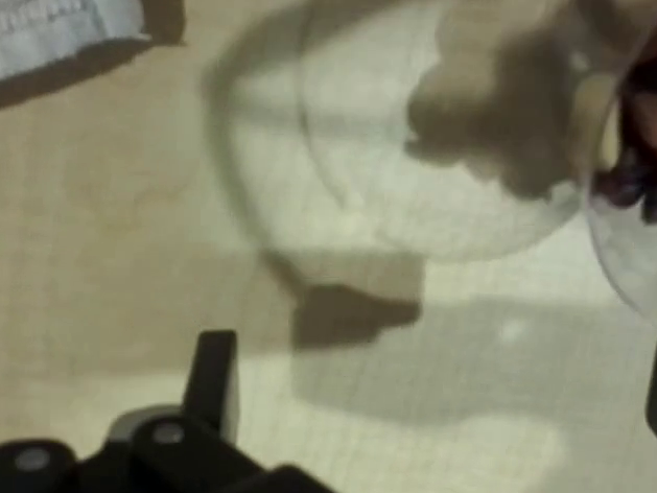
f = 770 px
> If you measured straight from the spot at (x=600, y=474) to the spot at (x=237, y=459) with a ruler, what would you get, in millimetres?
Estimated: 187 mm.
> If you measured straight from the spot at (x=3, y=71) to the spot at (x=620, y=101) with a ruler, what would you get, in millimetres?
Estimated: 133 mm.
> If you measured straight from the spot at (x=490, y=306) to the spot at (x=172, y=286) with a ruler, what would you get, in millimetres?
Estimated: 92 mm.
